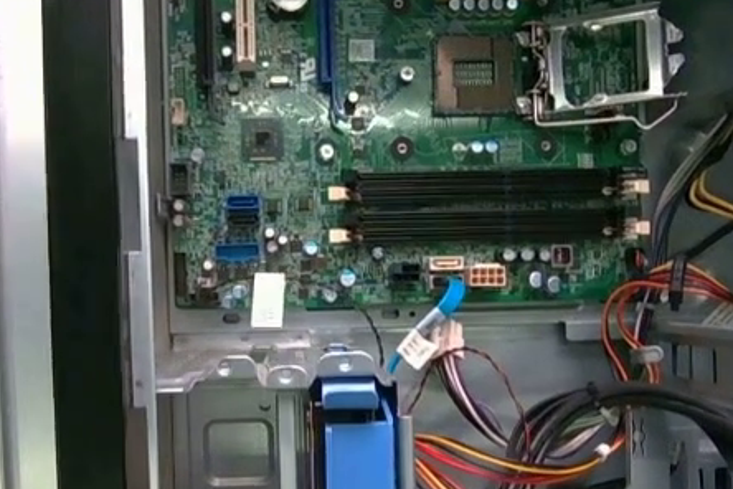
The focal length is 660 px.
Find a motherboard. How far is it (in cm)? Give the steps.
Location: (367, 152)
Opposite edges: (167, 102), (616, 102)
Span in pixels = 616 − 167 = 449 px
True span ≈ 22.4 cm
Depth = focal length × true span ÷ span in pixels = 660 × 22.4 ÷ 449 = 32.9 cm
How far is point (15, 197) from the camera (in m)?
0.353
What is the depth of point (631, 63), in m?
0.335
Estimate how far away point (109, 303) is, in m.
0.180
